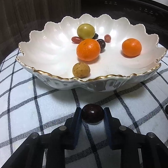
1. Can you tell if the checked cloth @ (x=30, y=112) is more than 0.32 m away from the camera? Return JSON.
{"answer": false}
2. Could you work out the distance between the checked cloth @ (x=30, y=112) and the fruit bowl @ (x=55, y=57)? [m] Return JSON.
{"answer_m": 0.129}
3. So how far away from us is the dark cherry @ (x=93, y=115) in this picture? [m] Return JSON.
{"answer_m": 0.108}
4. please estimate depth for the fruit bowl @ (x=55, y=57)
[m] Return JSON.
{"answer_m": 0.205}
